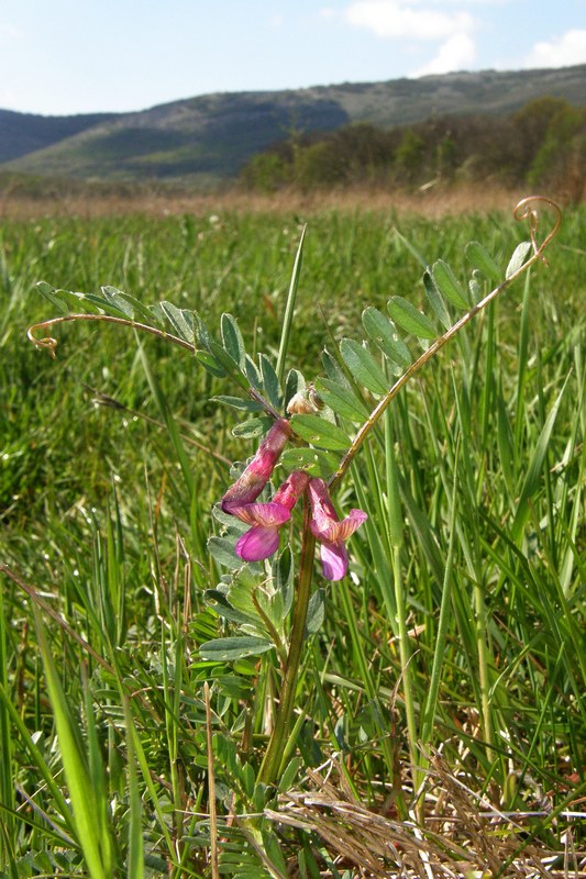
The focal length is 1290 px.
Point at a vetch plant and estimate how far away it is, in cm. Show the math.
Location: (314, 478)
Edges: (257, 808), (301, 241)
Size in the image = √((301 − 257)² + (808 − 241)²) = 569 px
True size ≈ 12.1 cm
Depth = focal length × true size ÷ size in the image = 1290 × 12.1 ÷ 569 = 27.4 cm
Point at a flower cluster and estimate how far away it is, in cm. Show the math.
Location: (284, 507)
Edges: (245, 469), (346, 564)
Size in the image = √((346 − 245)² + (564 − 469)²) = 139 px
True size ≈ 2.7 cm
Depth = focal length × true size ÷ size in the image = 1290 × 2.7 ÷ 139 = 25.1 cm
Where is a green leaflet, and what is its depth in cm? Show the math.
Location: (234, 648)
Edges: (199, 652), (272, 644)
Size in the image = √((272 − 199)² + (652 − 644)²) = 73 px
True size ≈ 1.5 cm
Depth = focal length × true size ÷ size in the image = 1290 × 1.5 ÷ 73 = 26.5 cm
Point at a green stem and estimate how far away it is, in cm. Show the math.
Location: (293, 658)
Edges: (271, 783), (306, 498)
Size in the image = √((306 − 271)² + (783 − 498)²) = 287 px
True size ≈ 5.9 cm
Depth = focal length × true size ÷ size in the image = 1290 × 5.9 ÷ 287 = 26.5 cm
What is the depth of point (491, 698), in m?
0.322
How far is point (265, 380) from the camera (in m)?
0.279
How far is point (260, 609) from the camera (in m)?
0.269
